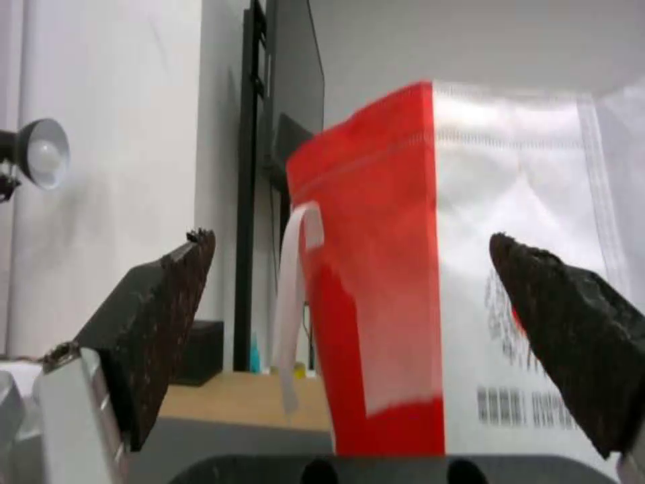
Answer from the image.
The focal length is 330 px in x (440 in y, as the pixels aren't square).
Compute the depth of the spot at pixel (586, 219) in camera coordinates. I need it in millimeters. 176 mm
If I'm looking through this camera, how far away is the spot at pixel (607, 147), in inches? 7.2 in
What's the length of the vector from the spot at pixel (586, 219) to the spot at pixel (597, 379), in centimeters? 13.0 cm
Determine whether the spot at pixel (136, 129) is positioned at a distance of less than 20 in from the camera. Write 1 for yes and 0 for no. 0
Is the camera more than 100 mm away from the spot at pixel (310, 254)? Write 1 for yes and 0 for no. 1
